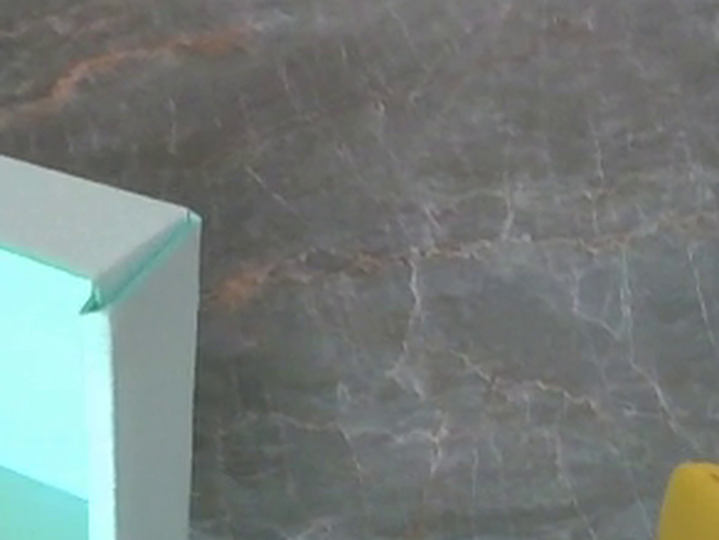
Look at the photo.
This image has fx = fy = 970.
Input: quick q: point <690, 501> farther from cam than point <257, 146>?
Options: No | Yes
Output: No
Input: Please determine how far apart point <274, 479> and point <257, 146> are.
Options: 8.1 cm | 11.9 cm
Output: 11.9 cm
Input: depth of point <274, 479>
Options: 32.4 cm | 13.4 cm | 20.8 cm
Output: 32.4 cm
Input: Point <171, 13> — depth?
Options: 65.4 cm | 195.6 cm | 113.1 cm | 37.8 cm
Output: 37.8 cm
